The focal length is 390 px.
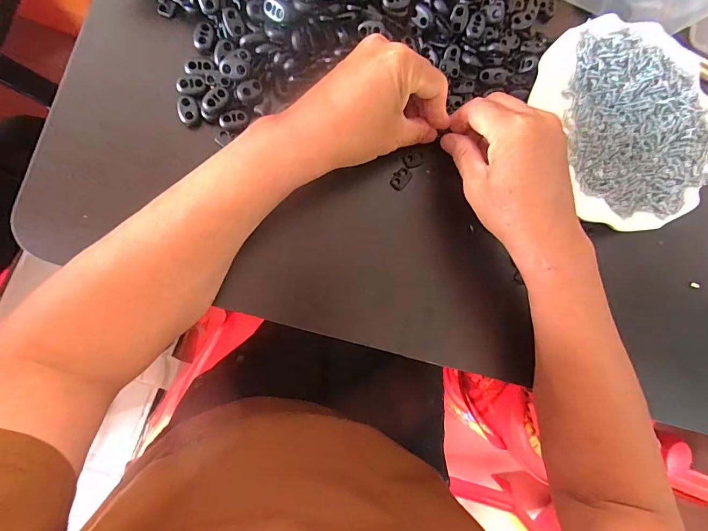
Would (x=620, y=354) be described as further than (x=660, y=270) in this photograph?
No

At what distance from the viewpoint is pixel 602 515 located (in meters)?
0.266

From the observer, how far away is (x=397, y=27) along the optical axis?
1.039 feet

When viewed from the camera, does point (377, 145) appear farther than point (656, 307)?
No

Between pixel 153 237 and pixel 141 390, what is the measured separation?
16.53 inches

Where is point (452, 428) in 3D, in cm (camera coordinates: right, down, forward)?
(30.4, 51.1, 120.5)

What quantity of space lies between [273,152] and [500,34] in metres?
0.237

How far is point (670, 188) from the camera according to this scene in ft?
1.113

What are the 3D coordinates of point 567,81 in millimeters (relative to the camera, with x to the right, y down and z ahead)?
(189, -163, 346)

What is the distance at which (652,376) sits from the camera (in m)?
0.416

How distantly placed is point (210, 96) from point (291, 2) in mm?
90

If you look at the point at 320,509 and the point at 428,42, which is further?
the point at 428,42

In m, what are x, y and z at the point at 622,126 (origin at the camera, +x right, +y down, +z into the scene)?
(0.238, -0.123, 0.346)

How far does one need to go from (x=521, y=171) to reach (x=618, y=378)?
0.160m

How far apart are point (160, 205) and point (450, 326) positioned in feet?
0.839

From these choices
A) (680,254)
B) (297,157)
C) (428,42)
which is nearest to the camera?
(297,157)

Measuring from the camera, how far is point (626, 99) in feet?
1.133

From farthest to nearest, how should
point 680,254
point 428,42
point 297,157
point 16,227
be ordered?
point 680,254
point 428,42
point 16,227
point 297,157

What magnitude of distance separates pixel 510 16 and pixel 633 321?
0.340 meters

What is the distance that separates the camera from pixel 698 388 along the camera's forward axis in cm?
39.0

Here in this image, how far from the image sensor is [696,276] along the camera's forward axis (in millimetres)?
392

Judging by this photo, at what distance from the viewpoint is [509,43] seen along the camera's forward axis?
1.087ft

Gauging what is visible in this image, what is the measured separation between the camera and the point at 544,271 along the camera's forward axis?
10.15 inches
